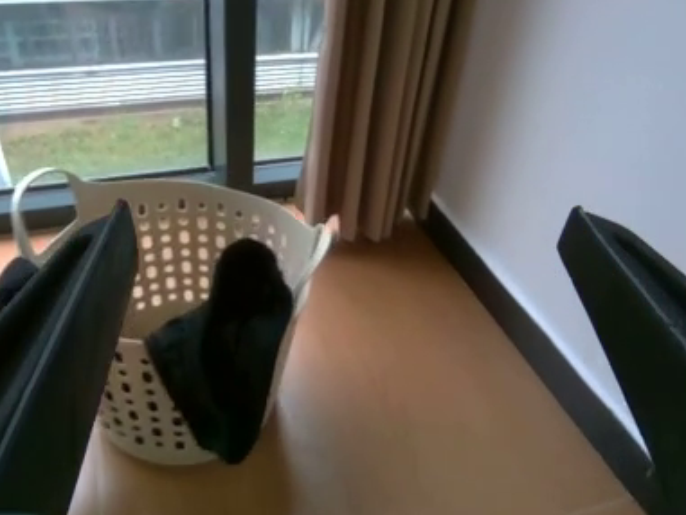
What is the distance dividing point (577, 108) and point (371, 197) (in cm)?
47.5

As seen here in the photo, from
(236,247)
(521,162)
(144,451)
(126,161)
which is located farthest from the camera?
(126,161)

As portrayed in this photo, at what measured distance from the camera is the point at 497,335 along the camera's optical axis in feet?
3.870

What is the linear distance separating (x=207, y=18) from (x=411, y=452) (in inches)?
38.30

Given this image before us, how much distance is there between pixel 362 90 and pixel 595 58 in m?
0.421

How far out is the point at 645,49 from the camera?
0.853 metres

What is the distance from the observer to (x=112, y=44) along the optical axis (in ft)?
4.023

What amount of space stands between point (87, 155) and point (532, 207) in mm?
993

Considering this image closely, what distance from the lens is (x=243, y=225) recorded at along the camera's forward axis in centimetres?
101.0

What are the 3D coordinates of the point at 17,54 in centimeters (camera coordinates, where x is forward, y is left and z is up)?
(116.4, 67.1, 41.8)

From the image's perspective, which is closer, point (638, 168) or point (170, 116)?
point (638, 168)

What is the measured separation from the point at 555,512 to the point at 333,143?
78.9 cm

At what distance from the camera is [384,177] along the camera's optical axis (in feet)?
4.219

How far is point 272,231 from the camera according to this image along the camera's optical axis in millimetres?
980

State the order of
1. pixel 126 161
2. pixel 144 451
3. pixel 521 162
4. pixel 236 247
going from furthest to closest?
pixel 126 161 > pixel 521 162 > pixel 144 451 > pixel 236 247

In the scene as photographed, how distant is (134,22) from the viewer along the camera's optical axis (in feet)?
3.989

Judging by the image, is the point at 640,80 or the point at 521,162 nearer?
the point at 640,80

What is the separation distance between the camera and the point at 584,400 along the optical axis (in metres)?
1.028

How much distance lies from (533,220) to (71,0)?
3.302 feet

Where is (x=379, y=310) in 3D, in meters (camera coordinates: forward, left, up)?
(1.200, -0.072, -0.107)

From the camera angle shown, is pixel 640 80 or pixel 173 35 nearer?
pixel 640 80

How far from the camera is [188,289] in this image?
42.63 inches

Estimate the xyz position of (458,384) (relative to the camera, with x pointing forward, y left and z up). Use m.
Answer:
(1.072, -0.206, -0.228)
